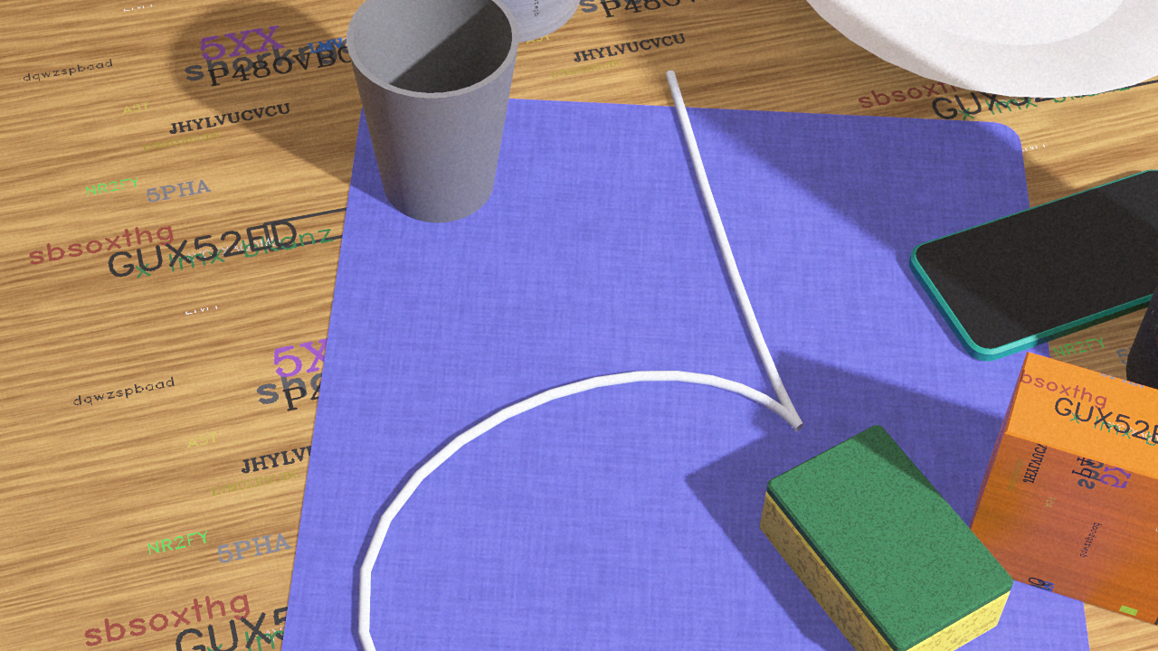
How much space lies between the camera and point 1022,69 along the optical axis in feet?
3.195

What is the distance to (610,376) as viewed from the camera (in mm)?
860

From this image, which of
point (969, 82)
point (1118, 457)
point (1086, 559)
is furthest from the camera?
point (969, 82)

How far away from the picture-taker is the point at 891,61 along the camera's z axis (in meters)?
0.965

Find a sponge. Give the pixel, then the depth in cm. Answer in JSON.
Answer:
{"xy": [883, 549], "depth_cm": 77.4}

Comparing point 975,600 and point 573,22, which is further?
point 573,22

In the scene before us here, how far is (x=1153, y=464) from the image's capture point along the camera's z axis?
73.0 centimetres

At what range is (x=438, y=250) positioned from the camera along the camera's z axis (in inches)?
35.68

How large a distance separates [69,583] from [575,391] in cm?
22.5

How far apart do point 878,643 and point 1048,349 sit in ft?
0.620

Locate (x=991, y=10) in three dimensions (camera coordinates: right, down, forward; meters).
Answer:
(0.211, -0.161, 1.011)

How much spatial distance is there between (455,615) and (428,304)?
0.523ft

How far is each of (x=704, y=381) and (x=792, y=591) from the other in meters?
0.107

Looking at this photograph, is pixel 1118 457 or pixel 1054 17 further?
pixel 1054 17

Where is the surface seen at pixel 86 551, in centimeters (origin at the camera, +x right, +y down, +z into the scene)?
(-20.0, 9.2, 80.4)

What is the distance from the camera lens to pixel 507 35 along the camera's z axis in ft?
2.855

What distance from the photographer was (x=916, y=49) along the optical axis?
979mm

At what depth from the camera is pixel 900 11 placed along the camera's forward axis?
1006 mm
